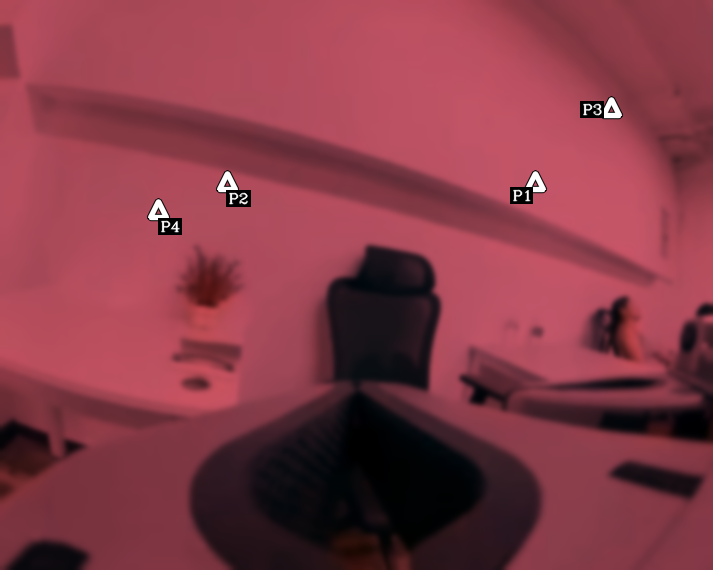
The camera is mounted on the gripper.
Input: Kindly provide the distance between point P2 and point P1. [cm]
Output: My estimate is 147cm.
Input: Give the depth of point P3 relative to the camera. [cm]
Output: Around 159cm.
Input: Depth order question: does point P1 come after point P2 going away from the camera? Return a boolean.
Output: True
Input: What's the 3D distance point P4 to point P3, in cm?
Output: Straight line: 313cm.
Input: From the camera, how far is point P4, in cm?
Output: Depth: 90cm.
